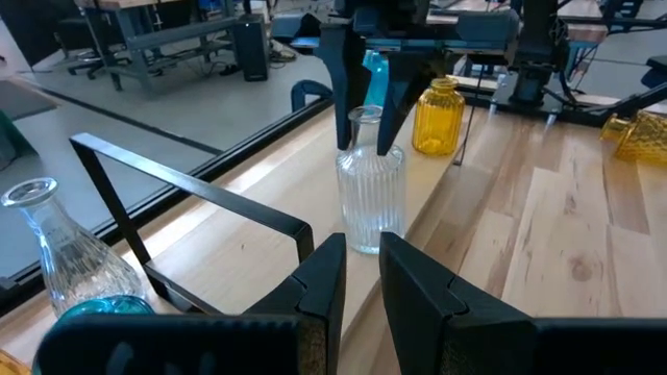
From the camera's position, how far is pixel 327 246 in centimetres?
9.2

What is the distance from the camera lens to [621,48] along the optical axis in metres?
3.558

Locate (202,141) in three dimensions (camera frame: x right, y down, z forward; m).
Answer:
(-1.002, -0.371, 2.536)

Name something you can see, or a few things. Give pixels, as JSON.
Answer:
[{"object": "clear decanter", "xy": [57, 245]}]

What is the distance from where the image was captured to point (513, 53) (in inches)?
8.45

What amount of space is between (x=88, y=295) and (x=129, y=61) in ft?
14.130

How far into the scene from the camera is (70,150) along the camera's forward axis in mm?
2467

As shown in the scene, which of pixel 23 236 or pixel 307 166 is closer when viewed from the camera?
pixel 307 166

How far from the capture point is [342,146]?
270 millimetres

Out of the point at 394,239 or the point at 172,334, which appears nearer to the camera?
the point at 172,334

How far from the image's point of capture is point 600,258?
0.364m

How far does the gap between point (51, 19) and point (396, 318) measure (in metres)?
5.585

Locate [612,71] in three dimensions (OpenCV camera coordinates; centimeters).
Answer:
(261.1, -112.4, 314.8)

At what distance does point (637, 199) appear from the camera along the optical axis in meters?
0.447

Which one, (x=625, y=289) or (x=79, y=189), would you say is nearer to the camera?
(x=625, y=289)

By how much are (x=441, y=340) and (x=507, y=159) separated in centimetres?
54.6

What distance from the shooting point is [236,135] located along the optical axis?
259.3cm

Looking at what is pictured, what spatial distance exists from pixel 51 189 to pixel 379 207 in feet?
0.820
